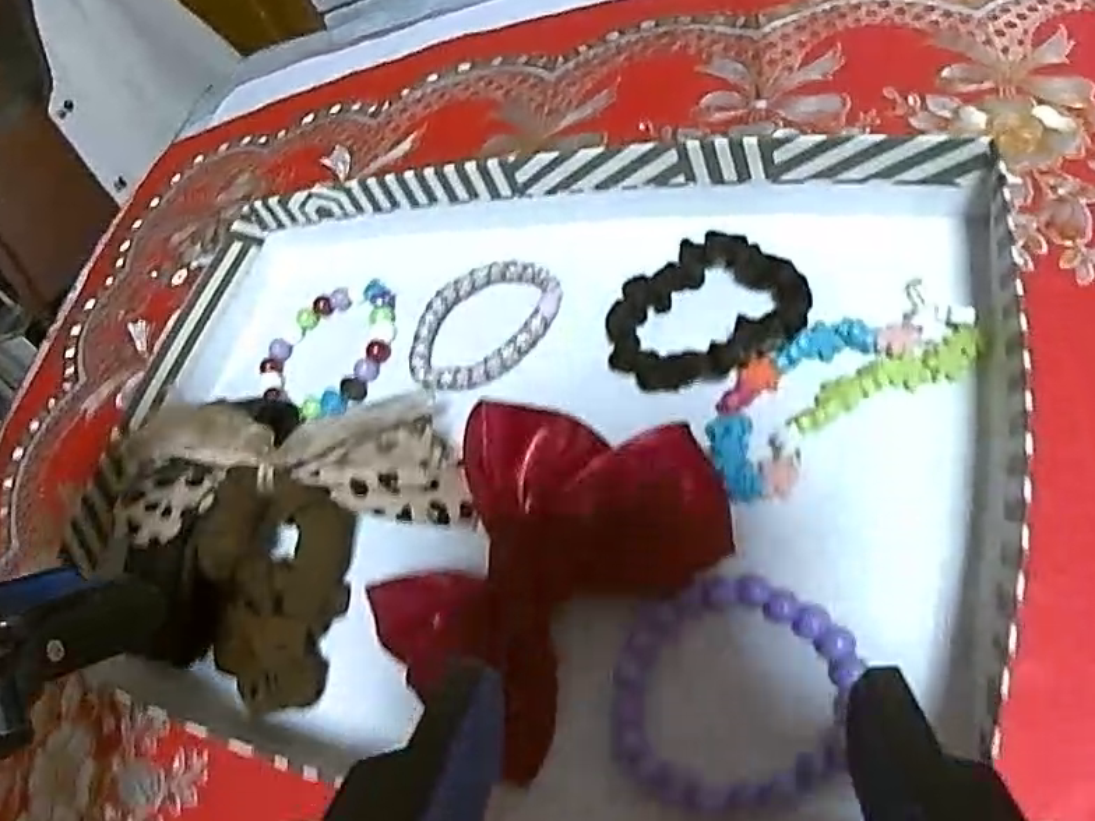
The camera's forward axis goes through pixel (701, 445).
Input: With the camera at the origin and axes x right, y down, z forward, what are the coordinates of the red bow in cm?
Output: [-2.5, 1.4, 23.8]
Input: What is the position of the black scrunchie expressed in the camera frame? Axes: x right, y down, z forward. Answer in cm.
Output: [3.0, -6.6, 28.2]
